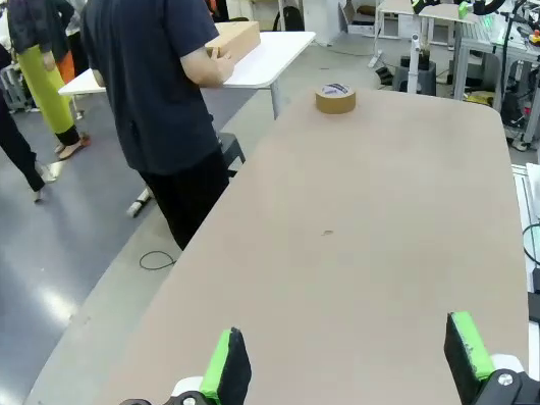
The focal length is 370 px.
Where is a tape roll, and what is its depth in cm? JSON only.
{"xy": [335, 98], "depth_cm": 92.1}
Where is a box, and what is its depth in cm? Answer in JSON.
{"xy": [237, 39], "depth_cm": 126.9}
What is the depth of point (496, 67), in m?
2.315
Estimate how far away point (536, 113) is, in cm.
202.6
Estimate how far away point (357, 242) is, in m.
0.633
